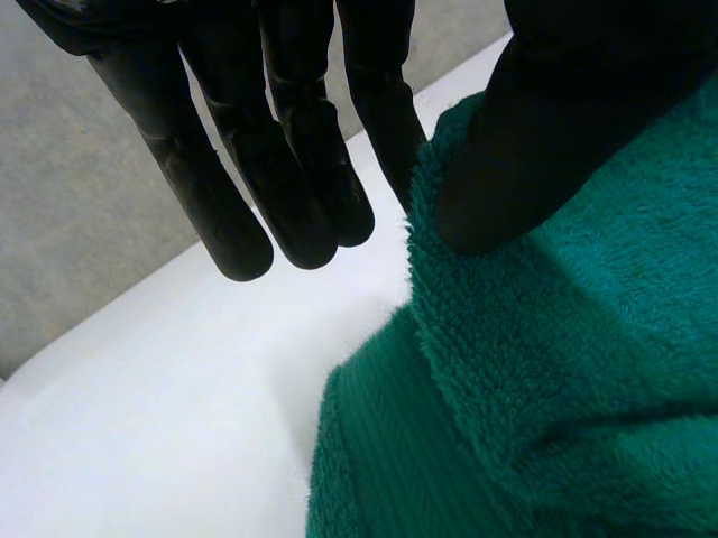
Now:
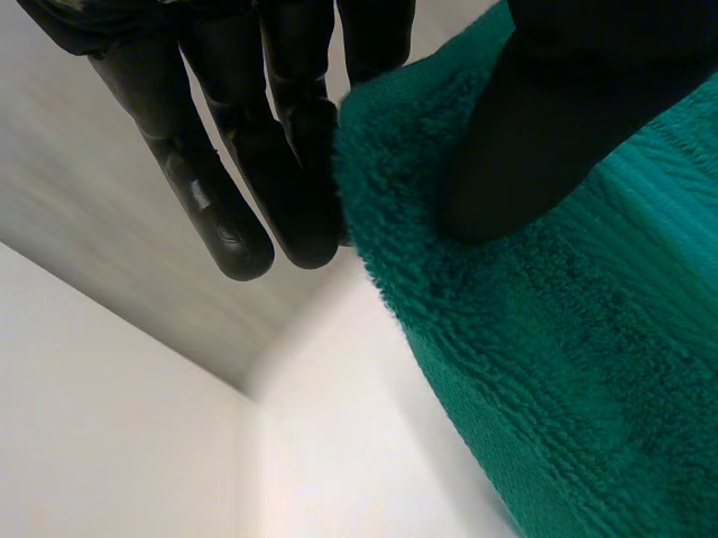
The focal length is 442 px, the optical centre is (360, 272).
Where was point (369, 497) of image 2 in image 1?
[45, 480]
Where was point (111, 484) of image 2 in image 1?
out of view
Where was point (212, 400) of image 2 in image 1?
out of view
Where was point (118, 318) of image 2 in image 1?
out of view
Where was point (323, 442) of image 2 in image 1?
[40, 427]
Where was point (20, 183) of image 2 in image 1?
out of view
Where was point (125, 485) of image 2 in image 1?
out of view
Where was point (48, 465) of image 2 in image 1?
out of view
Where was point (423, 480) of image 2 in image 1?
[94, 464]
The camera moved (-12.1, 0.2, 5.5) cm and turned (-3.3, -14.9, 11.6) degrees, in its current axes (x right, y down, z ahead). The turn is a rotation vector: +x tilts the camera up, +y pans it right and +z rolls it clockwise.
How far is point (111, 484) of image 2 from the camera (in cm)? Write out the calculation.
Match in image 1: out of view, so can't triangulate
Estimated depth ≈ 37.7 cm
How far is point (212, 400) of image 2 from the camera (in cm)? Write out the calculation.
Match in image 1: out of view, so can't triangulate
Estimated depth ≈ 58.5 cm
